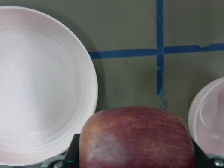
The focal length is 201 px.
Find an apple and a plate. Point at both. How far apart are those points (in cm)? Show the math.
Apple: pixel (137, 149), depth ~ 11.3 cm
Plate: pixel (28, 83), depth ~ 26.7 cm
Offset in the image plane ~ 13.6 cm
Depth offset = 26.7 - 11.3 = 15.4 cm
Straight-line distance = sqrt(offset in the image plane**2 + depth offset**2) = sqrt(13.6**2 + 15.4**2) = 20.5 cm
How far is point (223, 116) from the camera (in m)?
0.301
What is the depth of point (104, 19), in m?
0.264
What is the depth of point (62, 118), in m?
0.278
